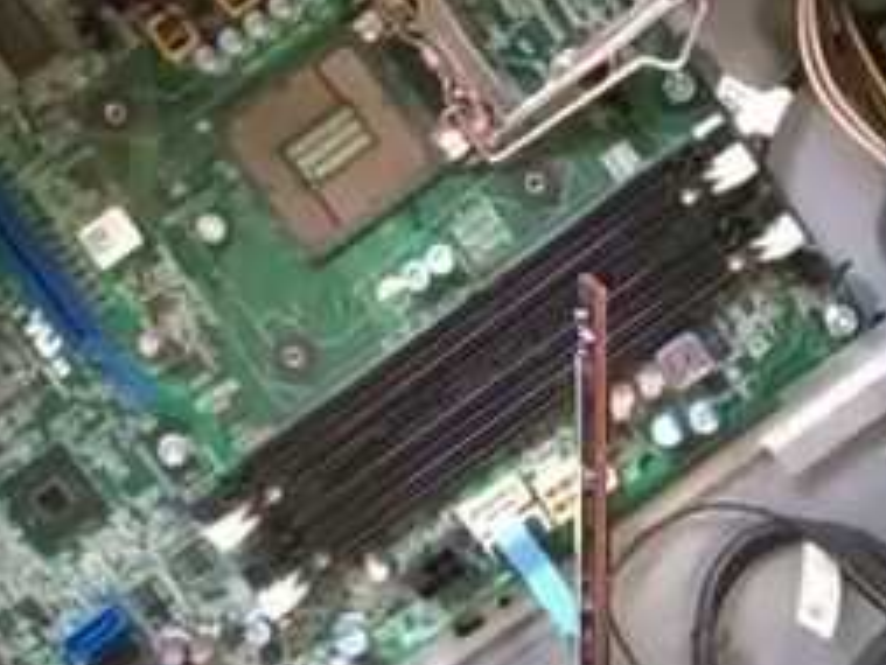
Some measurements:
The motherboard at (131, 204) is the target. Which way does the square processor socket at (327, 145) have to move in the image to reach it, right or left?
left
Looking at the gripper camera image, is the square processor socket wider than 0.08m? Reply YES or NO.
NO
